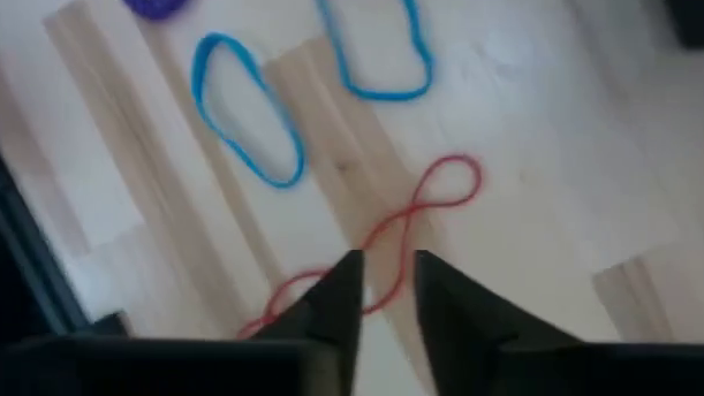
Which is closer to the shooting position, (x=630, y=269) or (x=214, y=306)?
(x=630, y=269)

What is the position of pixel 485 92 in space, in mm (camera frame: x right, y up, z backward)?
(58, 46, -163)

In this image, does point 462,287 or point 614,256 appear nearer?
point 462,287

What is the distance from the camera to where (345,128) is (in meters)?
0.171

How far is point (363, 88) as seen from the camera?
0.553 ft

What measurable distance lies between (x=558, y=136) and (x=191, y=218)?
17.3 cm

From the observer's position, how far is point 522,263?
6.50 inches

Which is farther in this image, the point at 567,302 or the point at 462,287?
the point at 567,302

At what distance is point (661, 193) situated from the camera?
0.157 m

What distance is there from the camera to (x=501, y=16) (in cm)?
16.0

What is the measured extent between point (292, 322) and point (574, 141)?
0.150 meters

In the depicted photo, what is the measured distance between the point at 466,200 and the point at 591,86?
0.233ft

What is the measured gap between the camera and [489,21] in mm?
161

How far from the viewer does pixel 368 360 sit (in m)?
0.177

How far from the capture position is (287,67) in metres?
0.172

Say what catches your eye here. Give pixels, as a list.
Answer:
- red figure-eight band [445, 187]

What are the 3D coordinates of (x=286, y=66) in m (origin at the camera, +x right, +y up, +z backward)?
(-0.030, 0.061, -0.172)
